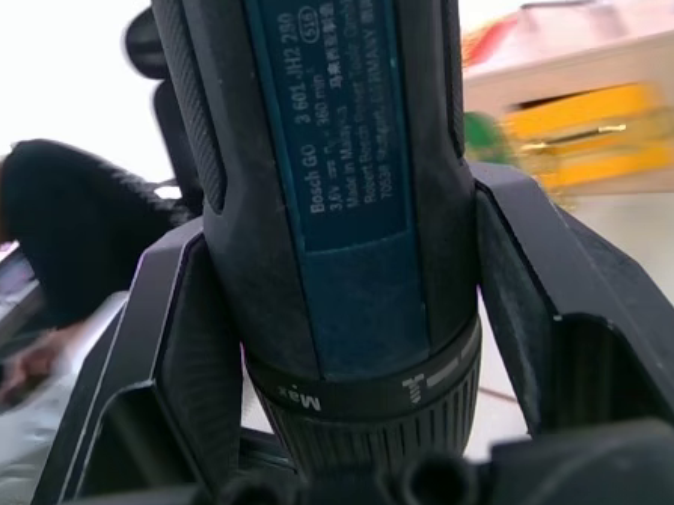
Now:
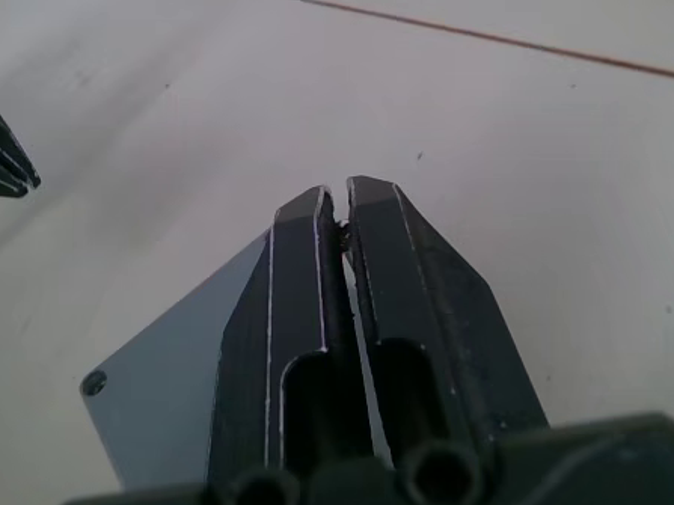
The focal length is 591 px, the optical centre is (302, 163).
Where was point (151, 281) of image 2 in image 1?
out of view
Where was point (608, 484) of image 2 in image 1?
on the gripper
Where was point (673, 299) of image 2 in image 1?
out of view
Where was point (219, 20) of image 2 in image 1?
hidden
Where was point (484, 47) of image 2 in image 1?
hidden
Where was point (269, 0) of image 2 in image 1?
hidden
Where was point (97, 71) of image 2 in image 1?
hidden
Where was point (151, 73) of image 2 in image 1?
hidden
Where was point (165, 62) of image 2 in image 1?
hidden
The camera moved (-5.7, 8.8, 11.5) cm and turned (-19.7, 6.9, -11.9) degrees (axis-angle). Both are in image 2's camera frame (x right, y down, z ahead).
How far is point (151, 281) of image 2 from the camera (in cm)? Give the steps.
Match in image 1: out of view, so can't triangulate
Depth ≈ 23.8 cm
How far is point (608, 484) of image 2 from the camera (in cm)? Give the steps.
Match in image 1: it moves with the camera, so can't triangulate
Depth ≈ 4.6 cm
